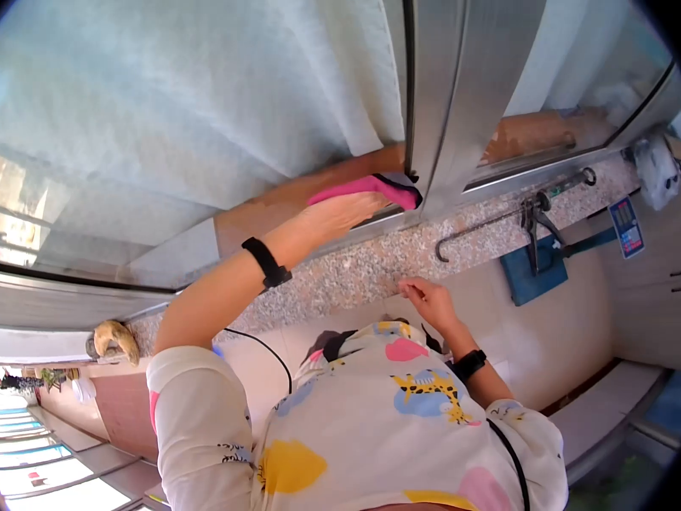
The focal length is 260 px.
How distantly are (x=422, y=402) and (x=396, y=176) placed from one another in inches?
10.64

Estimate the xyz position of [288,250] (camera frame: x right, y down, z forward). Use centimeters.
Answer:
(-6.6, -0.6, 33.0)

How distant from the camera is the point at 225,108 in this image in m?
0.35

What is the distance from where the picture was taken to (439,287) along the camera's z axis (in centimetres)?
44.9

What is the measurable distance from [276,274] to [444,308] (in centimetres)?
29.0

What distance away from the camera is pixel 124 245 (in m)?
0.59

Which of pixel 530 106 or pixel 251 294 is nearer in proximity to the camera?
pixel 251 294

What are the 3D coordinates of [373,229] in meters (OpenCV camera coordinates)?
(0.073, -0.058, 0.571)

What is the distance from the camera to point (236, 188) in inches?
24.52

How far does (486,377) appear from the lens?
1.176ft

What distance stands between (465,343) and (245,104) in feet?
1.87

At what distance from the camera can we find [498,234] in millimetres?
520

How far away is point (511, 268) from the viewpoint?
114.2cm

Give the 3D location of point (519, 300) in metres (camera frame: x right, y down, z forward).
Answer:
(0.959, 0.234, 1.145)

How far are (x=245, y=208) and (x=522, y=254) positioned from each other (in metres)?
1.33

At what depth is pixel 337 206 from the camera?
0.34 m

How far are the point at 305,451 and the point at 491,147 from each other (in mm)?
714

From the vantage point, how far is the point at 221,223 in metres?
0.66

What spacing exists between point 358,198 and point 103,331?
3.120ft
